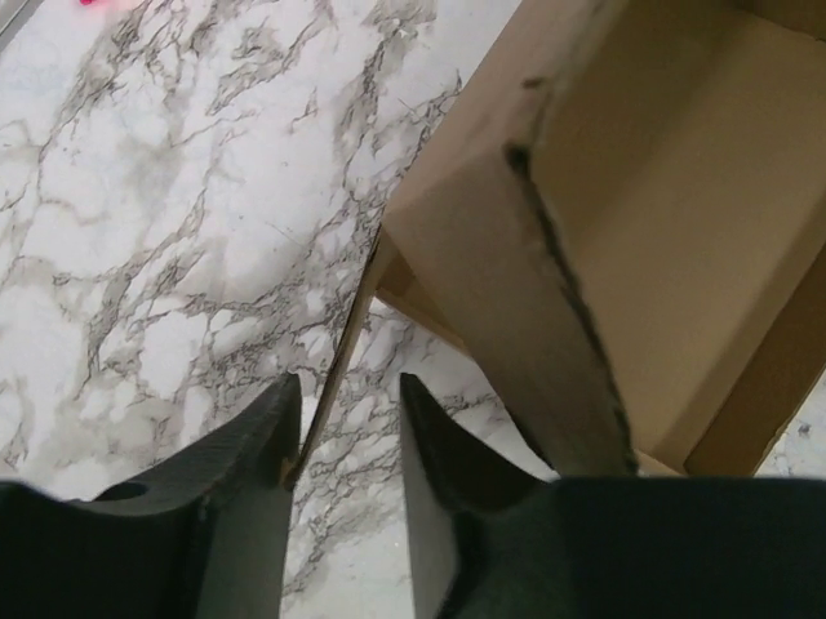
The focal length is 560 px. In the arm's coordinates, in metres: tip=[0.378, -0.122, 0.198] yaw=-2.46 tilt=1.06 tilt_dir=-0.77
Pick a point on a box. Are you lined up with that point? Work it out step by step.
Box: pixel (649, 219)
Spot straight below the gripper: (419, 402)
Offset right in the picture ≈ 0.132 m
Offset up in the picture ≈ 0.100 m
Picture right, in the arm's axes = (cos(yaw), sin(yaw)) = (cos(-2.46), sin(-2.46)) = (-0.777, -0.630)
Picture up, in the arm's axes = (-sin(yaw), cos(yaw)) = (0.630, -0.777)
Move = offset right × picture right + offset up × picture up = 0.132 × (-0.777, -0.630) + 0.100 × (0.630, -0.777) = (-0.040, -0.161) m
Target = tip + move = (0.378, -0.122) + (-0.040, -0.161) = (0.338, -0.283) m
Length of the move = √((-0.040)² + (-0.161)²) = 0.166 m
Lined up (within 0.02 m)? 0.166 ≥ 0.02, so no
